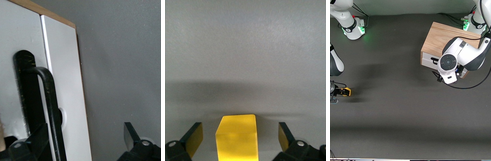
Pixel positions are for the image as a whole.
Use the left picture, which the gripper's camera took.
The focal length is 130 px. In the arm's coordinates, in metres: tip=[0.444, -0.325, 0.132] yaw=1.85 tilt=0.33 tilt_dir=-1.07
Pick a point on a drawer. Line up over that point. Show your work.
Drawer: pixel (65, 83)
Where the gripper would land: (109, 99)
Gap right in the picture ≈ -0.063 m
Gap up in the picture ≈ 0.047 m
Picture right, in the arm's axes = (cos(yaw), sin(yaw)) = (cos(1.85), sin(1.85)) = (-0.276, 0.961)
Picture up, in the arm's axes = (-sin(yaw), cos(yaw)) = (-0.961, -0.276)
Move = gap right * picture right + gap up * picture up = -0.063 * (-0.276, 0.961) + 0.047 * (-0.961, -0.276) = (-0.028, -0.074) m
Target = tip + move = (0.444, -0.325) + (-0.028, -0.074) = (0.416, -0.399) m
Length of the move = sqrt((-0.028)^2 + (-0.074)^2) = 0.079 m
Lined up before the move (within 0.02 m)? 0.079 >= 0.02, so no
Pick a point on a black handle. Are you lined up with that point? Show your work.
Black handle: pixel (50, 100)
Where the gripper would land: (109, 99)
Gap right in the picture ≈ -0.032 m
Gap up in the picture ≈ 0.044 m
Picture right, in the arm's axes = (cos(yaw), sin(yaw)) = (cos(1.85), sin(1.85)) = (-0.276, 0.961)
Picture up, in the arm's axes = (-sin(yaw), cos(yaw)) = (-0.961, -0.276)
Move = gap right * picture right + gap up * picture up = -0.032 * (-0.276, 0.961) + 0.044 * (-0.961, -0.276) = (-0.033, -0.043) m
Target = tip + move = (0.444, -0.325) + (-0.033, -0.043) = (0.411, -0.368) m
Length of the move = sqrt((-0.033)^2 + (-0.043)^2) = 0.054 m
Lined up (within 0.02 m)? 0.054 >= 0.02, so no
